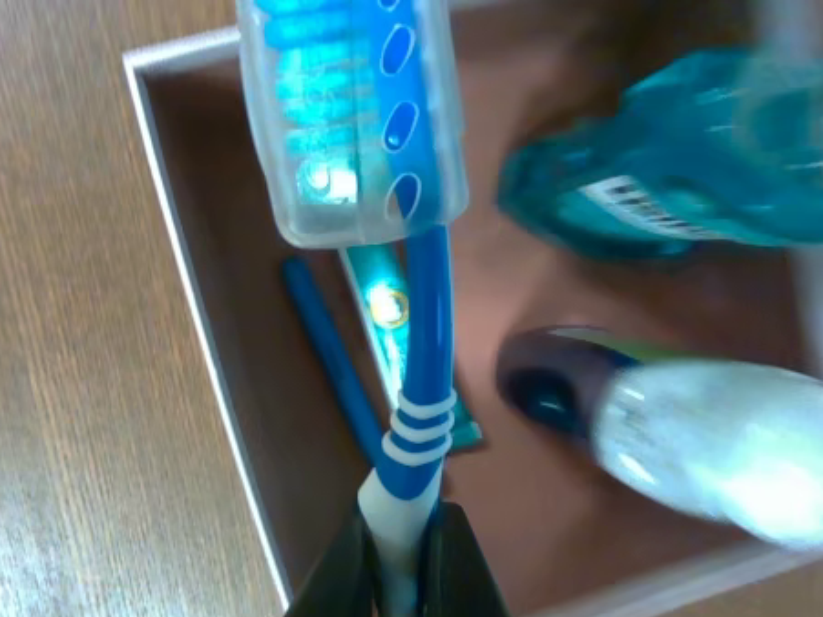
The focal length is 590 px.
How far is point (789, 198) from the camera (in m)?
0.131
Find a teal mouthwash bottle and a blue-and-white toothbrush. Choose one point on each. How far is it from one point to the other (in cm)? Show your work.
Teal mouthwash bottle: at (760, 152), depth ≈ 12.8 cm
Blue-and-white toothbrush: at (347, 61), depth ≈ 7.1 cm
Offset in the image plane ≈ 8.7 cm
Depth offset = 12.8 - 7.1 = 5.7 cm
Total distance = √(offset in the image plane² + depth offset²) = √(8.7² + 5.7²) = 10.4 cm
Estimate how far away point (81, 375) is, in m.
0.241
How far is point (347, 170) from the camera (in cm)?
7.4
